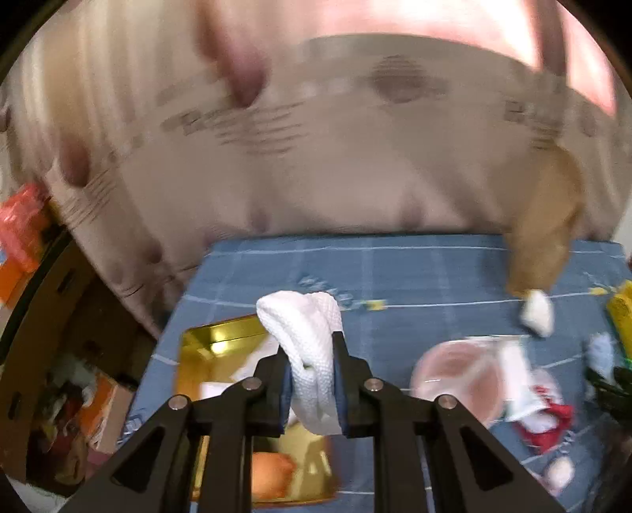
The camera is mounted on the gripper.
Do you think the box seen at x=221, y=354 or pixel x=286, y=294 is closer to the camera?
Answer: Pixel x=286, y=294 is closest.
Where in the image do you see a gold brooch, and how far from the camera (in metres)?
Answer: I can't tell, because I don't see any gold brooch.
